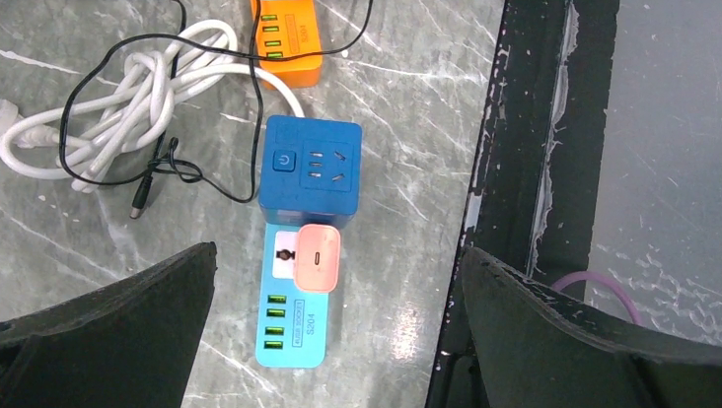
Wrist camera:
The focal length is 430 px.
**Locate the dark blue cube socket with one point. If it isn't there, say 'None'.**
(312, 170)

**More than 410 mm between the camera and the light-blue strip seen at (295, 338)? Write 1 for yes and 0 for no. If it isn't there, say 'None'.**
0

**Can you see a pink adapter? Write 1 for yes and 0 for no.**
1

